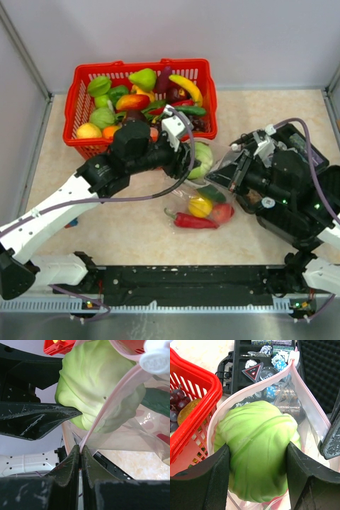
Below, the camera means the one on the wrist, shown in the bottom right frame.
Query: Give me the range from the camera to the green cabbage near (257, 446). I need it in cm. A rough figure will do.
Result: 12 cm
